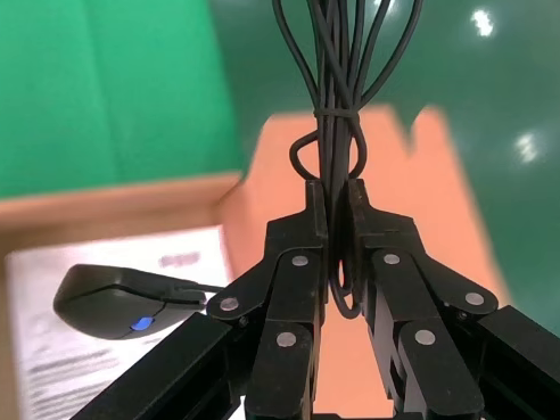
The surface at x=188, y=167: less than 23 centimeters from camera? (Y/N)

N

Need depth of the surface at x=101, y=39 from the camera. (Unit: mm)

387 millimeters

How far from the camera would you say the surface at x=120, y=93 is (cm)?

37.8 centimeters

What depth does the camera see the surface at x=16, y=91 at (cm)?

34.7 centimeters

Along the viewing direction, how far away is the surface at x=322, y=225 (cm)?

13.0 centimeters

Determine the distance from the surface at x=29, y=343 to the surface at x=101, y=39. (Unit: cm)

22.9 centimeters

